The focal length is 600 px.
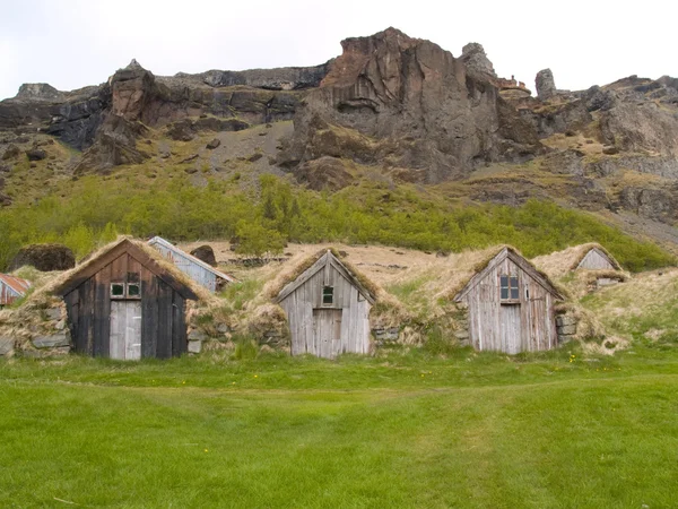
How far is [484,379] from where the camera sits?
755 inches

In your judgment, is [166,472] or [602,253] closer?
[166,472]

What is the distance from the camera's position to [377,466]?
9.15 m

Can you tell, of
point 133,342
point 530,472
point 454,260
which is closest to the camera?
point 530,472

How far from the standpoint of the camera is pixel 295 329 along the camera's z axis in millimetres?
23094

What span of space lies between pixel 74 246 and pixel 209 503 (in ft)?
185

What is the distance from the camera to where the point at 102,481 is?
809 cm

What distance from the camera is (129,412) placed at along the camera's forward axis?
461 inches

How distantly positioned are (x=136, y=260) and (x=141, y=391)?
8763mm

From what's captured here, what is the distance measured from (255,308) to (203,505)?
1506cm

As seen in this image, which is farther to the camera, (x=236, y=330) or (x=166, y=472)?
(x=236, y=330)

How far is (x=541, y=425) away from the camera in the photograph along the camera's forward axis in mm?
10805

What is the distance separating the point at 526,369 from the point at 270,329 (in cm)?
910

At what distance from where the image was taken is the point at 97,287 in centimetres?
2184

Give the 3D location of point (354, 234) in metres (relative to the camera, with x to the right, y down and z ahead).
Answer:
(2.00, -2.60, 79.25)

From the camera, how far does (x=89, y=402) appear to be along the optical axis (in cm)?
1185

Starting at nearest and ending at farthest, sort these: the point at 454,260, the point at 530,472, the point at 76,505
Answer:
the point at 76,505, the point at 530,472, the point at 454,260

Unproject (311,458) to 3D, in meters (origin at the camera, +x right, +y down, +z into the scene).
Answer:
(-0.43, 3.19, 9.45)

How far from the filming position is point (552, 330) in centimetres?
2478

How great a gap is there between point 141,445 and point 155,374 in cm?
996

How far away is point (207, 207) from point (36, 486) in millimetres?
73376

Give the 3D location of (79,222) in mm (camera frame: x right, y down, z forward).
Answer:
(-31271, -3883, 72812)

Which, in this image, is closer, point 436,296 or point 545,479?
point 545,479
